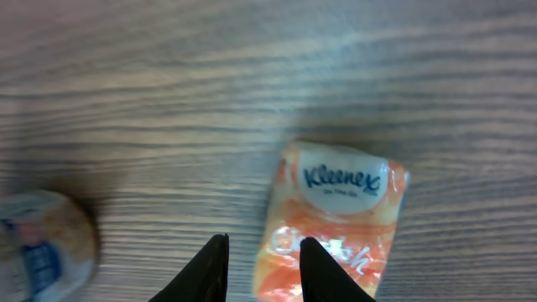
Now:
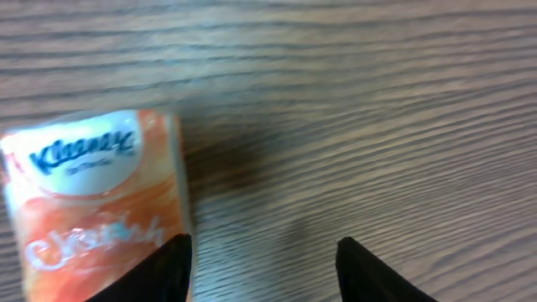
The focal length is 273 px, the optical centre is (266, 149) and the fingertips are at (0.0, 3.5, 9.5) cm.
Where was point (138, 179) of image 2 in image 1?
[370, 215]
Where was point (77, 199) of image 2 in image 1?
[321, 212]
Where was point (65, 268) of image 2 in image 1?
[288, 256]
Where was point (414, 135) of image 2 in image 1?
out of view
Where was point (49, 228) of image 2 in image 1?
[292, 224]
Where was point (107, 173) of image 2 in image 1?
[351, 202]
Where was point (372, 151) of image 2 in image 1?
out of view
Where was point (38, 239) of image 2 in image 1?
[284, 230]
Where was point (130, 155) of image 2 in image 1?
[372, 195]
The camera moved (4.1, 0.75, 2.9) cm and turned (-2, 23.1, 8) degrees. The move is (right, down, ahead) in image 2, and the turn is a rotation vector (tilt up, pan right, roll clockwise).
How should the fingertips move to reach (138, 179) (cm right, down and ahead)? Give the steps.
Same point in image 1: (370, 215)
Lens distortion: small
Without the rotation = (370, 215) rotated by (2, -23.1, -8) degrees = (262, 194)
Disparity in x = 262 − 138 = 124 px
Pixels from centre = 262 − 266 = -4 px
Depth = (focal length × move right − pixels from centre × move ahead) ÷ disparity = (273 × 4.1 − (-4) × 2.9) ÷ 124 = (1119.3 − (-11.6)) ÷ 124 = 1130.9 ÷ 124 = 9.1 cm
Right of the camera = (x − centre x) × depth ÷ focal length = (138 − 266) × 9.1 ÷ 273 = -4.3 cm
Down from the camera = (y − centre y) × depth ÷ focal length = (179 − 149) × 9.1 ÷ 273 = 1.0 cm
From the fingertips = (right, down, depth) − fingertips = (-4.3, 1.0, 9.1) − (0.0, 3.5, 9.5) = (-4.3, -2.5, -0.4) cm
Would closing now pinch that exact spot? no
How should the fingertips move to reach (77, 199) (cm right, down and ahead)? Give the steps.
Same point in image 1: (321, 212)
Lens distortion: small
Without the rotation = (321, 212) rotated by (2, -23.1, -8) degrees = (217, 201)
Disparity in x = 217 − 77 = 140 px
Pixels from centre = 217 − 266 = -49 px
Depth = (focal length × move right − pixels from centre × move ahead) ÷ disparity = (273 × 4.1 − (-49) × 2.9) ÷ 140 = (1119.3 − (-142.1)) ÷ 140 = 1261.4 ÷ 140 = 9.0 cm
Right of the camera = (x − centre x) × depth ÷ focal length = (77 − 266) × 9.0 ÷ 273 = -6.2 cm
Down from the camera = (y − centre y) × depth ÷ focal length = (199 − 149) × 9.0 ÷ 273 = 1.6 cm
From the fingertips = (right, down, depth) − fingertips = (-6.2, 1.6, 9.0) − (0.0, 3.5, 9.5) = (-6.2, -1.9, -0.5) cm
Would closing now pinch that exact spot? no
